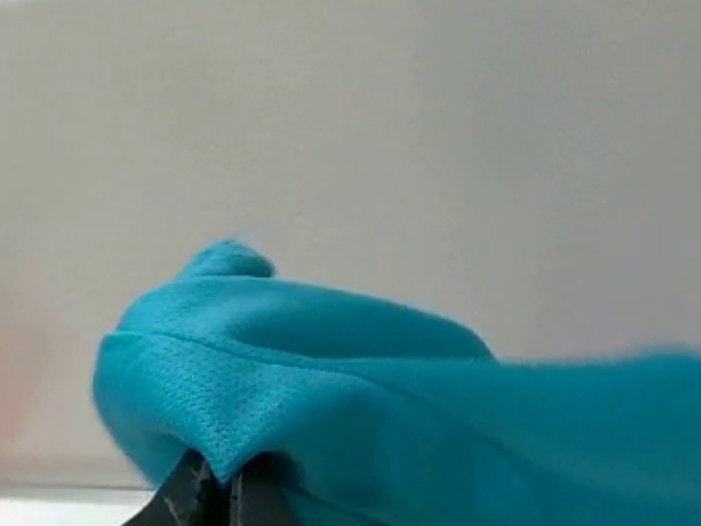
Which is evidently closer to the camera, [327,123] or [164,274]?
[327,123]

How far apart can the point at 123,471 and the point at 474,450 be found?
31.60 inches

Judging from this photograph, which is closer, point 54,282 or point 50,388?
point 54,282

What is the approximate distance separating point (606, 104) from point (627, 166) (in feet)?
0.160

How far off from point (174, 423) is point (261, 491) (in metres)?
0.030

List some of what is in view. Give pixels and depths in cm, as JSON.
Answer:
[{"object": "teal-blue t-shirt", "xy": [449, 442], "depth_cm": 15.7}]

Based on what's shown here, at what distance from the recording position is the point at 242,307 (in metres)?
0.153

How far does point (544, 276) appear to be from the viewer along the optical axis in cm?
62.2

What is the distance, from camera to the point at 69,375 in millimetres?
790

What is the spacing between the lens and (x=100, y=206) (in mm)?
642

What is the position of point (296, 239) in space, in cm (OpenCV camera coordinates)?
(-4.2, -1.8, 63.4)

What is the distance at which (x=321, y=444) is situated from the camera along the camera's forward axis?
133mm

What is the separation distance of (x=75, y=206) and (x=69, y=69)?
12.3cm

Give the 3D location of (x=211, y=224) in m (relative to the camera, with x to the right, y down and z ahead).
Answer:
(-0.109, -0.030, 0.638)

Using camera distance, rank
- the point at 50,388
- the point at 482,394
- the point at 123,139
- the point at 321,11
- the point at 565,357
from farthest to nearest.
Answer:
1. the point at 50,388
2. the point at 565,357
3. the point at 123,139
4. the point at 321,11
5. the point at 482,394

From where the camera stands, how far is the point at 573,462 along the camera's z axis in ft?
0.568

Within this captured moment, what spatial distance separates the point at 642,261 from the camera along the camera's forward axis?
0.602 m

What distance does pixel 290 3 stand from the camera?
0.512 metres
